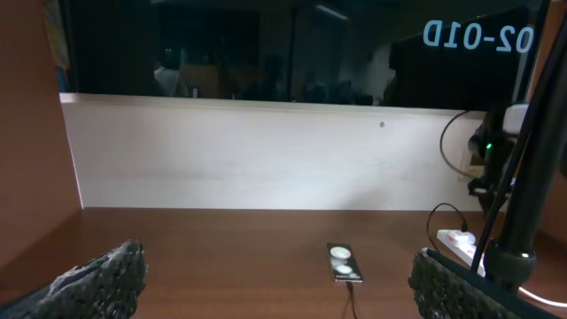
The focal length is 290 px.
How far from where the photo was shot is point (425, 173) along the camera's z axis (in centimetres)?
109.4

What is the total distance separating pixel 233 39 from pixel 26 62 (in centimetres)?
55.2

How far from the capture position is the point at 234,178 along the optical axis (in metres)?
1.016

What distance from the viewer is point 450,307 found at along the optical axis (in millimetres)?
81

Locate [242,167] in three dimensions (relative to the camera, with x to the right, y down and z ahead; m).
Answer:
(-0.146, 0.023, 1.009)

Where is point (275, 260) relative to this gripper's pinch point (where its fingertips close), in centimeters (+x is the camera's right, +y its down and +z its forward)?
(-2.2, 22.9, 65.8)

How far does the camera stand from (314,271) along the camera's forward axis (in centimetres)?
71.9

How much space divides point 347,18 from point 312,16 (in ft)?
0.401

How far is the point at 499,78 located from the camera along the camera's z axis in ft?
3.556

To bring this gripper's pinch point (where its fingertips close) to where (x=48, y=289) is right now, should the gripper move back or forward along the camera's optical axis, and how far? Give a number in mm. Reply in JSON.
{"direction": "back", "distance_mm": 31}

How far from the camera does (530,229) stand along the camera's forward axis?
23.2cm

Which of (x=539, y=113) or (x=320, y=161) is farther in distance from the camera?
(x=320, y=161)

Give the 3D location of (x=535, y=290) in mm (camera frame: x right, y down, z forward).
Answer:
(620, 319, 702)

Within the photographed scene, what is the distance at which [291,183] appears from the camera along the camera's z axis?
1.046 metres

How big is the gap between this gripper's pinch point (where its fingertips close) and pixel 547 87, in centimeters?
24.2

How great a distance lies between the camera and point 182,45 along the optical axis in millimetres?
916

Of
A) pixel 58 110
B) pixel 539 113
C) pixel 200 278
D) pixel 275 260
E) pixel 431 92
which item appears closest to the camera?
pixel 539 113

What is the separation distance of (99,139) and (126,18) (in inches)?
15.38

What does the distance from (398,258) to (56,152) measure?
1.032m

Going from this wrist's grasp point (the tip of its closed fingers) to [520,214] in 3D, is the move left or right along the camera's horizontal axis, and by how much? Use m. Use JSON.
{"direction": "right", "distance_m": 0.194}

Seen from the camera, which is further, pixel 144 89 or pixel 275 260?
pixel 144 89

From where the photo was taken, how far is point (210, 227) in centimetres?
89.8

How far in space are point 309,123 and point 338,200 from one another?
316 mm

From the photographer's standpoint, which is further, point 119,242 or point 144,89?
point 144,89

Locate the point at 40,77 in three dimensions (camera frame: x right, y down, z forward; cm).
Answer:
(-66.2, -22.5, 77.3)

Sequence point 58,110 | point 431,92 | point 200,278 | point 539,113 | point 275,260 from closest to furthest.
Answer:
point 539,113 → point 200,278 → point 275,260 → point 58,110 → point 431,92

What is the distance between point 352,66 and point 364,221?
544mm
